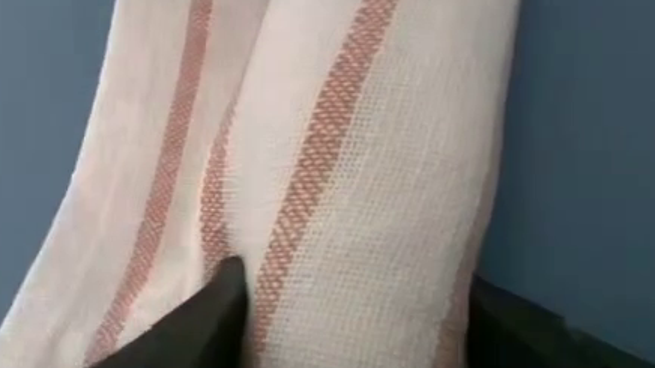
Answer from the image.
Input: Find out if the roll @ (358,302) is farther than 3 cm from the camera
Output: yes
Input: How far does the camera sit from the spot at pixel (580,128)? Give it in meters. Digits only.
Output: 0.102
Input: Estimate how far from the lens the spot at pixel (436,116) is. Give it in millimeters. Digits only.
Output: 91
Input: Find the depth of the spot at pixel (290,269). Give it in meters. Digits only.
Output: 0.085
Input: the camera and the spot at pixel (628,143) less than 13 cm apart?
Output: yes
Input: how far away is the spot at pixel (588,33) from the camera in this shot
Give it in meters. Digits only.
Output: 0.109
